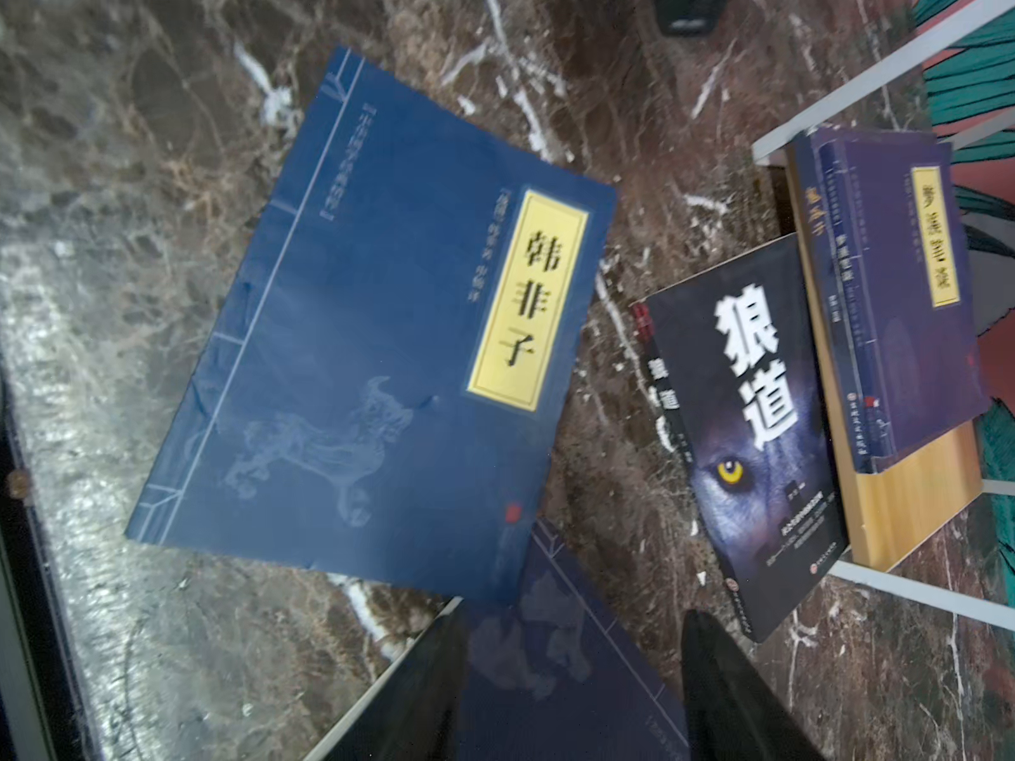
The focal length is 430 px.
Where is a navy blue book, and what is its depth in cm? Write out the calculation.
Position in the image: (354, 453)
Edge pixels: (318, 568), (503, 142)
Size in pixels = √((503 - 318)² + (568 - 142)²) = 464 px
Actual size ≈ 18.1 cm
Depth = focal length × actual size / size in pixels = 430 × 18.1 / 464 = 16.8 cm
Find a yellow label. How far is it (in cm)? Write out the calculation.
Position in the image: (549, 231)
Edge pixels: (500, 401), (559, 202)
Size in pixels = √((559 - 500)² + (401 - 202)²) = 208 px
Actual size ≈ 9.2 cm
Depth = focal length × actual size / size in pixels = 430 × 9.2 / 208 = 19.0 cm
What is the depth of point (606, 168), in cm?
24.5
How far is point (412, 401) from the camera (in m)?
0.169
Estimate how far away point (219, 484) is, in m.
0.142
